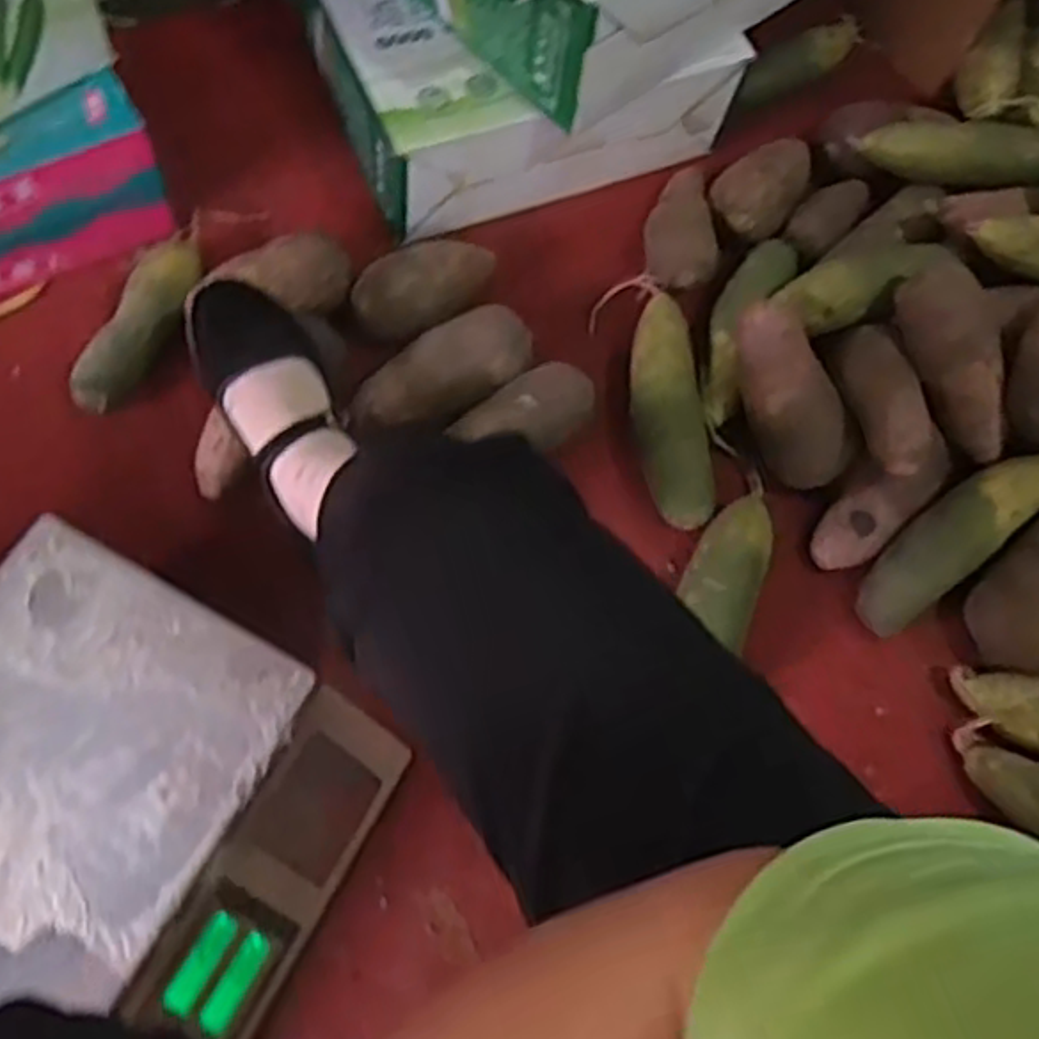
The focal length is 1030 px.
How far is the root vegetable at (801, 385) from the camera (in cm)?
83.8
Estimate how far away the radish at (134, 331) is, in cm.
88.2
